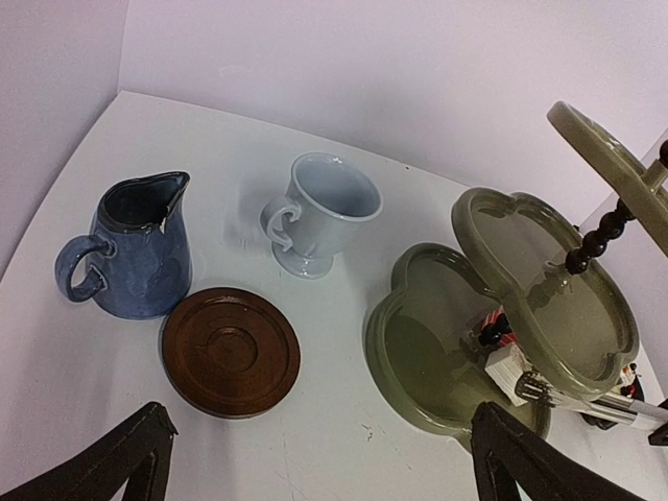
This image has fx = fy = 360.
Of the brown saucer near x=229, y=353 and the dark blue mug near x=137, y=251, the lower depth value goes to the dark blue mug.
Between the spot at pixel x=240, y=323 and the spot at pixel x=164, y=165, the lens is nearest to the spot at pixel x=240, y=323.
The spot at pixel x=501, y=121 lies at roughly 56.9 cm from the camera.
